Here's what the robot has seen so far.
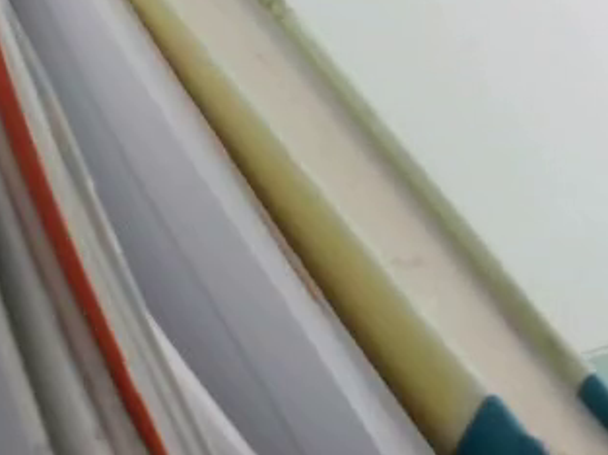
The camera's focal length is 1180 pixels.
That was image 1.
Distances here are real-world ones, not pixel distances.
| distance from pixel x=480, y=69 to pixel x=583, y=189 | 0.102 m |
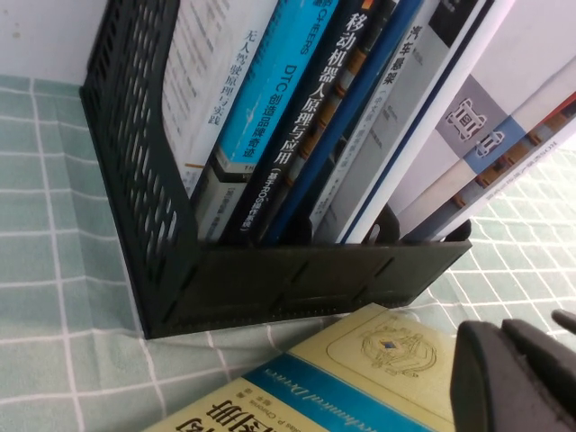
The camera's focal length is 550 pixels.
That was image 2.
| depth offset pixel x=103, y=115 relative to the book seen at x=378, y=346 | 0.067 m |
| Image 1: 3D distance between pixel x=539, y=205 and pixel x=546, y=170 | 0.018 m |
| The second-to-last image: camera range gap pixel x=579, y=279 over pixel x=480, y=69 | 0.119 m |
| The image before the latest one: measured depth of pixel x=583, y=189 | 0.501 m |
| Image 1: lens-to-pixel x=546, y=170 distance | 0.481 m |
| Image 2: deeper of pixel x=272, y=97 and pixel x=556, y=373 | pixel x=272, y=97 |
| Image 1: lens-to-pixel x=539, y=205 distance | 0.493 m |
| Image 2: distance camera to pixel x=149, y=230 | 0.363 m |
